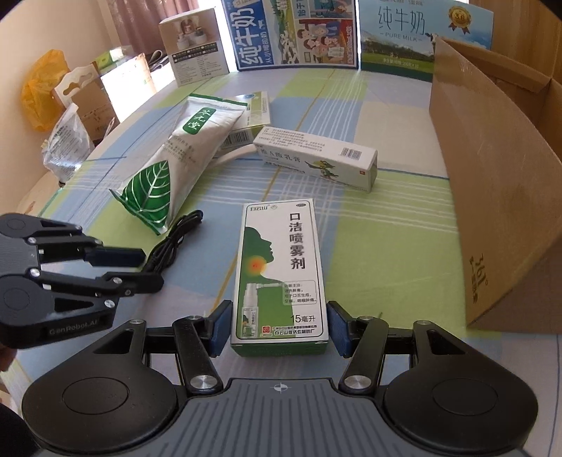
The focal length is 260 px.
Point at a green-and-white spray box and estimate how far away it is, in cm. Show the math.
Position in the image: (281, 274)
Edges: (235, 279), (322, 275)
Apparent size = √((322 - 235)² + (279 - 275)²) = 87 px
Actual size ≈ 4.8 cm
Distance from the camera = focal length · actual size / apparent size = 260 · 4.8 / 87 = 14.3 cm
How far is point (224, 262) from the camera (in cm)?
21.5
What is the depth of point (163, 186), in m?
0.241
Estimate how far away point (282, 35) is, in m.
0.425
